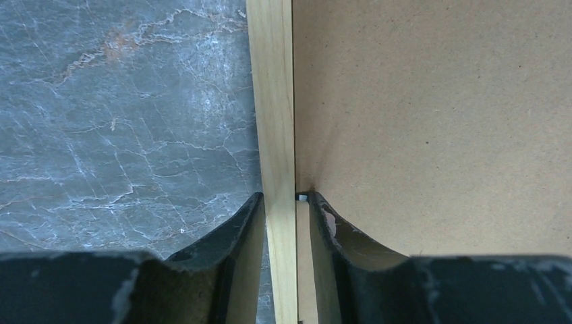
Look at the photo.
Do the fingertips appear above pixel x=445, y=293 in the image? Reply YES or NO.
YES.
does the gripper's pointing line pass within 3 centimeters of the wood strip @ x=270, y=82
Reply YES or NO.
NO
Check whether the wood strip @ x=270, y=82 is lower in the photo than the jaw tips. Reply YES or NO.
NO.
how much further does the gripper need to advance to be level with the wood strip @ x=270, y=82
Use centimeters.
1.6 centimeters or so.
